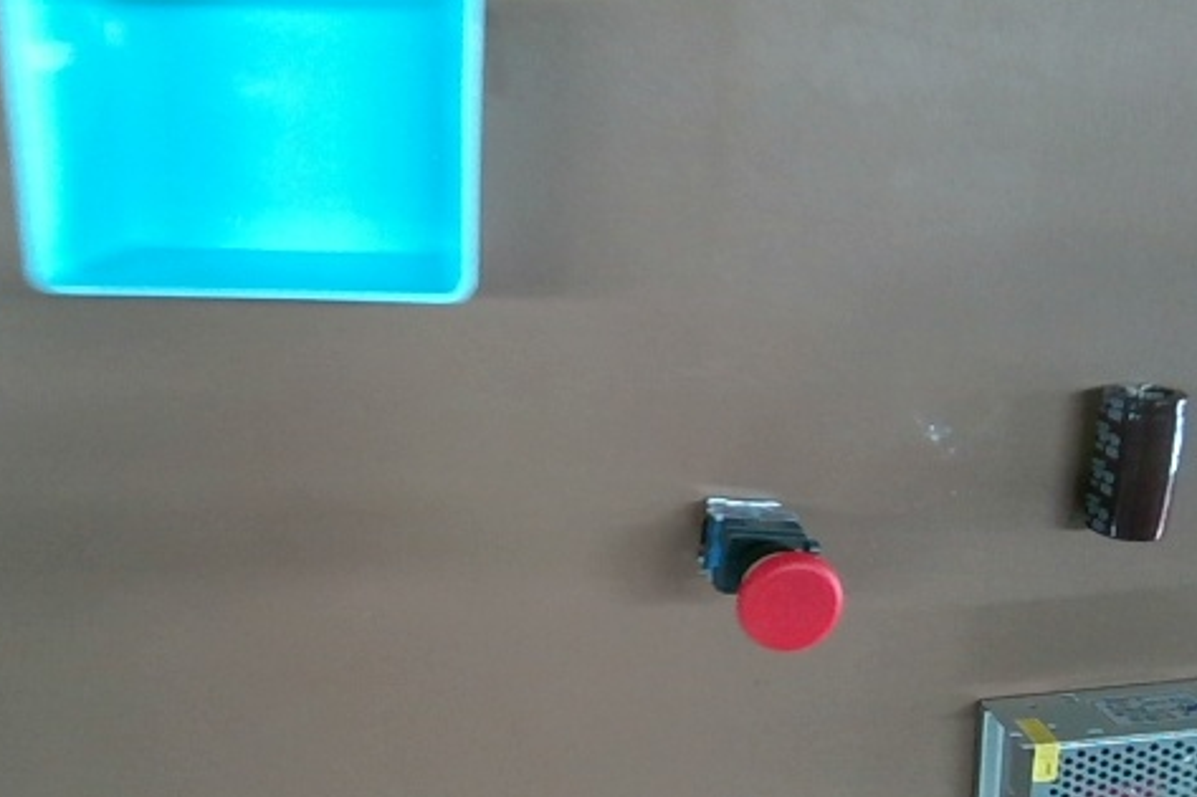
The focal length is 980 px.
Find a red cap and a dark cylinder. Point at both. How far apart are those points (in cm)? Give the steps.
Red cap: at (788, 600), depth ≈ 35.1 cm
Dark cylinder: at (1127, 489), depth ≈ 39.8 cm
Gap in the image plane ≈ 15.9 cm
Depth gap = 39.8 − 35.1 = 4.7 cm
Distance = √(gap in the image plane² + depth gap²) = √(15.9² + 4.7²) = 16.6 cm
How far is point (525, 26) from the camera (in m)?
0.365
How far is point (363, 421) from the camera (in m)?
0.406
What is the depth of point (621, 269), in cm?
39.1
